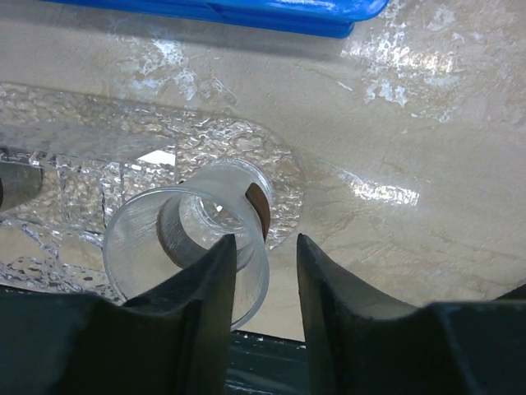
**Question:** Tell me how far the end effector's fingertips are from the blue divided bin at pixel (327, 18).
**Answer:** Approximately 10.4 centimeters.

